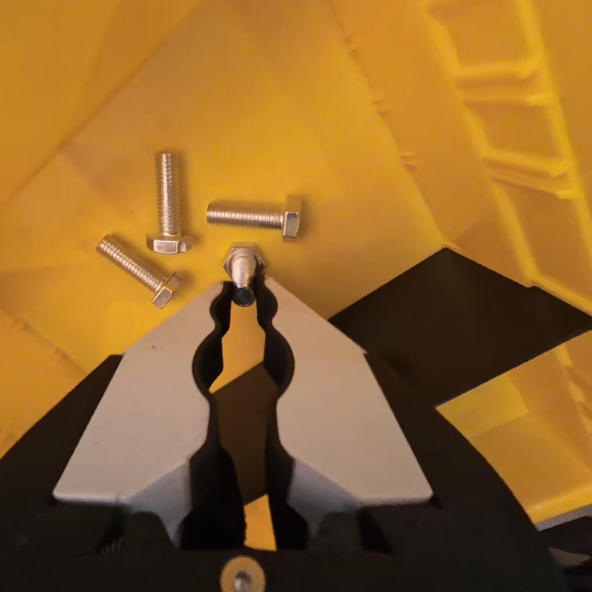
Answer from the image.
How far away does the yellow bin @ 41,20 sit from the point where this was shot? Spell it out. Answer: Seven centimetres
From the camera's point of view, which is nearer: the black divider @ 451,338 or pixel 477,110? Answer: Pixel 477,110
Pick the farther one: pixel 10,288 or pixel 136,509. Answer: Pixel 10,288
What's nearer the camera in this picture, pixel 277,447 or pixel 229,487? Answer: Pixel 277,447
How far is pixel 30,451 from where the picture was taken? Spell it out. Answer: Six centimetres
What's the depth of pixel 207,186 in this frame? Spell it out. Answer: Fifteen centimetres
